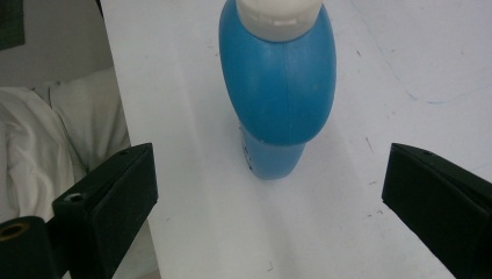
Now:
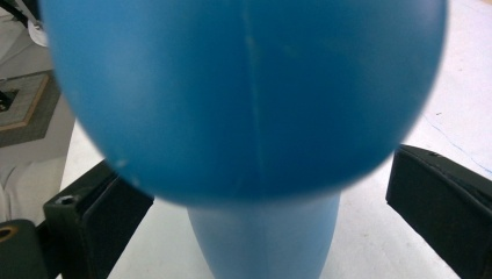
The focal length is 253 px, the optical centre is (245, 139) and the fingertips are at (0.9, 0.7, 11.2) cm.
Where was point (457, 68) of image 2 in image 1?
[420, 5]
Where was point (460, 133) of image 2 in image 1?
[402, 66]
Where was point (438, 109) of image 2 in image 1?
[394, 47]
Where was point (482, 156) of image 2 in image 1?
[411, 85]
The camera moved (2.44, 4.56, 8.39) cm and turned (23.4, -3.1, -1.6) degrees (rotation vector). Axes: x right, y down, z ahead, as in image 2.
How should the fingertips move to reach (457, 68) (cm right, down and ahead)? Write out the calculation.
In image 1: (420, 5)
Lens distortion: small
With the camera's turn undone = (420, 5) rotated by (-23.4, 3.1, 1.6) degrees = (421, 121)
Shift in y = 121 - 68 = 53 px
Pixels from centre = 121 - 139 = -18 px
Depth = (focal length * move down - pixels from centre * move ahead) / shift = (253 * 4.56 - (-18) * 8.39) / 53 = (1153.68 - (-151.02)) / 53 = 1304.7 / 53 = 24.6 cm
Right of the camera ~ 20.9 cm
Down from the camera ~ -6.9 cm
Offset = (right, down, depth) - fingertips = (20.9, -6.9, 24.6) - (0.9, 0.7, 11.2) = (20.0, -7.6, 13.4) cm
Between the fingers? no
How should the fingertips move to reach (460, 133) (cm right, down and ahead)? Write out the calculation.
In image 1: (402, 66)
Lens distortion: small
With the camera's turn undone = (402, 66) rotated by (-23.4, 3.1, 1.6) degrees = (417, 175)
Shift in x = 417 - 460 = -43 px
Pixels from centre = 417 - 245 = 172 px
Depth = (focal length * move right - pixels from centre * move ahead) / shift = (253 * 2.44 - 172 * 8.39) / (-43) = (617.32 - 1443.08) / (-43) = -825.76 / (-43) = 19.2 cm
Right of the camera ~ 16.5 cm
Down from the camera ~ -0.5 cm
Offset = (right, down, depth) - fingertips = (16.5, -0.5, 19.2) - (0.9, 0.7, 11.2) = (15.6, -1.2, 8.0) cm
Between the fingers? no
